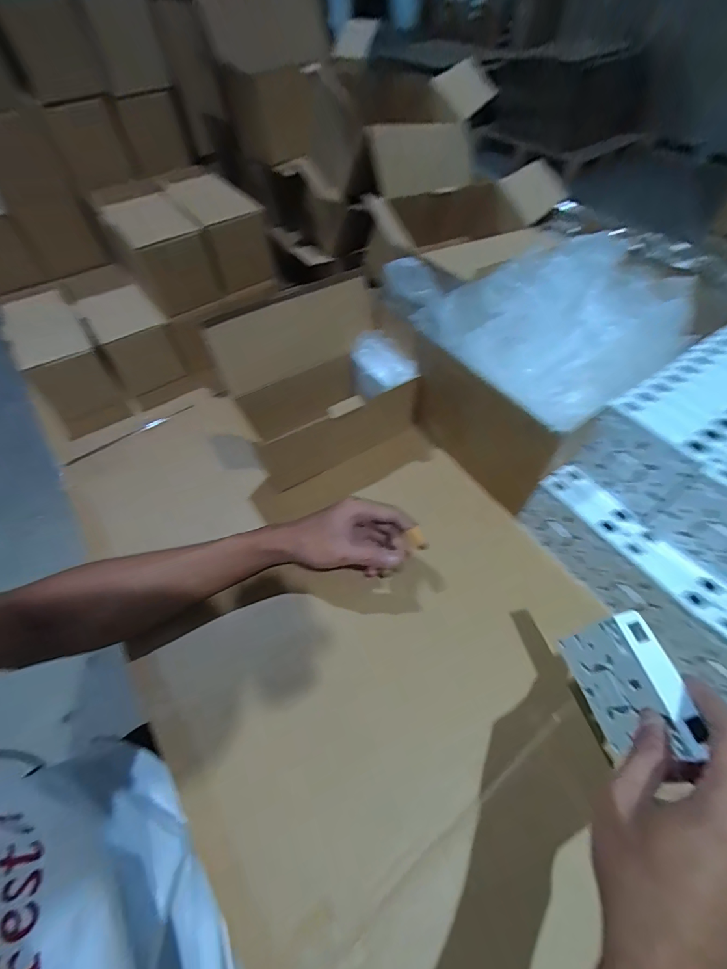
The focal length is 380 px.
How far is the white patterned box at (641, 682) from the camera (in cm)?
28.3
